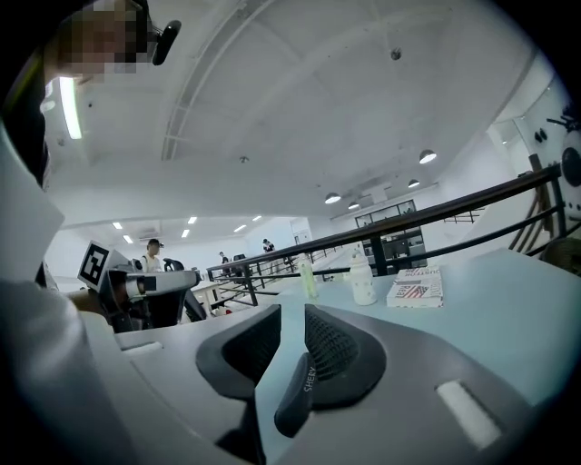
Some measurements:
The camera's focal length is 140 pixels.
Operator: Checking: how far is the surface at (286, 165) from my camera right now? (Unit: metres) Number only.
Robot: 4.102
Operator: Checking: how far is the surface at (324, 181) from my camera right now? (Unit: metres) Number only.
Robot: 5.344
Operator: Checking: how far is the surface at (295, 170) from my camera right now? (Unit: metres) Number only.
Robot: 4.417
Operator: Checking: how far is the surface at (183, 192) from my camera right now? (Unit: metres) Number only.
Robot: 2.595
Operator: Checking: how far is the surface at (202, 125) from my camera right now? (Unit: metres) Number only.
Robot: 1.983
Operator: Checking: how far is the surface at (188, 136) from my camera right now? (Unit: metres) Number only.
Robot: 2.058
